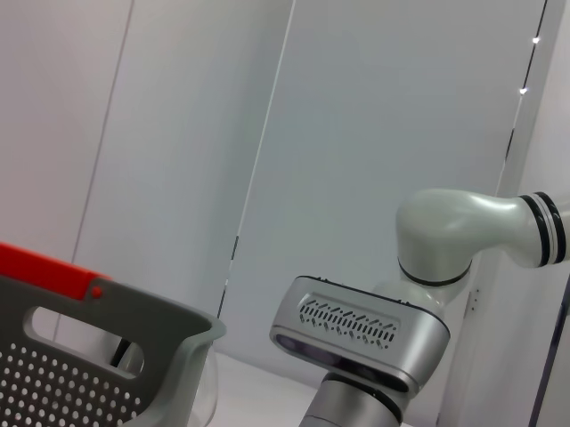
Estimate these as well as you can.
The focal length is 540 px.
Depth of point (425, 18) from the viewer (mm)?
860 millimeters

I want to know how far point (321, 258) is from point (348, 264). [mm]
46 millimeters

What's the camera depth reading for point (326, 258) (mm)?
876 millimeters

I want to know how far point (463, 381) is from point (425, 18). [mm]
562 millimeters

